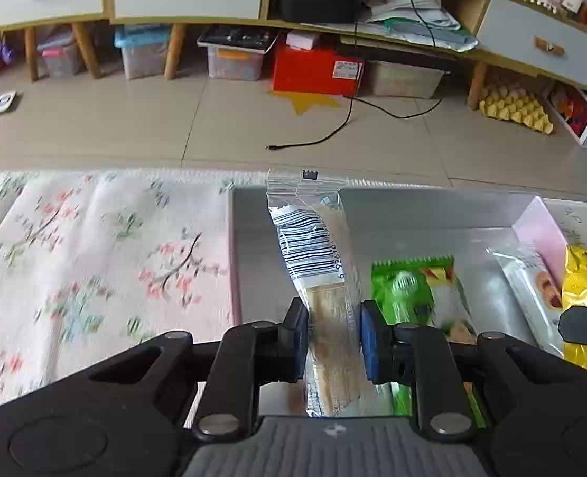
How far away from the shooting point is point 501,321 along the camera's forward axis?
0.844 feet

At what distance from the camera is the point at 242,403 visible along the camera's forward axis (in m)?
0.067

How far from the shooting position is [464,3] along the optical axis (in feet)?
2.770

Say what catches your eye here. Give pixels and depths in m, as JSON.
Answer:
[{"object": "box", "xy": [253, 260], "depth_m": 0.259}, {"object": "soft floral cloth", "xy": [62, 271], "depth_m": 0.235}, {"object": "green wrapped snack", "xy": [410, 296], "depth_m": 0.208}]

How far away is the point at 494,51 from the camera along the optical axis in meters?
0.874

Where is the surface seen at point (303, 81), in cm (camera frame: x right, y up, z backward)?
(2.0, 40.4, -96.0)

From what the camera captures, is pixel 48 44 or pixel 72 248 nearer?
pixel 72 248

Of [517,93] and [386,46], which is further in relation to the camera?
[517,93]

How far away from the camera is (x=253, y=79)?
986 mm

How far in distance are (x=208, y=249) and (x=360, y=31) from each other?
2.594 ft

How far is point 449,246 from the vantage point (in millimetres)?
294

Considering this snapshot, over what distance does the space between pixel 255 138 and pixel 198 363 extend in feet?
2.651

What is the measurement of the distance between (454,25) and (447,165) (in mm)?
369

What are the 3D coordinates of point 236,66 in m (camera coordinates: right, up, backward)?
(-0.155, 0.443, -0.954)

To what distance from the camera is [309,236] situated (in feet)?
0.463

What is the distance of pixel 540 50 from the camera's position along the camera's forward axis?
2.803 ft

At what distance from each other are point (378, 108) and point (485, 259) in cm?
78.8

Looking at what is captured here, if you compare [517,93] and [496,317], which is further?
[517,93]
